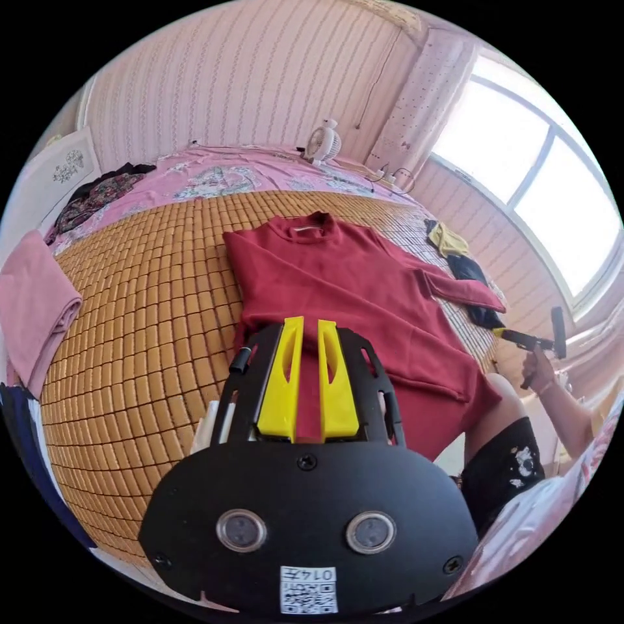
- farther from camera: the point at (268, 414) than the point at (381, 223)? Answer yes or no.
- No
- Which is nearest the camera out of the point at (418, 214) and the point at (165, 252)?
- The point at (165, 252)
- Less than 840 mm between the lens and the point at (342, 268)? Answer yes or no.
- Yes
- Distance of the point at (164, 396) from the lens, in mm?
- 178 mm
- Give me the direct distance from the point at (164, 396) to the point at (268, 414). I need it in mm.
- 222 mm
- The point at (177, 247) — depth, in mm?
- 311 mm
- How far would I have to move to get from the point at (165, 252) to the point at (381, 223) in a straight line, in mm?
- 679 mm
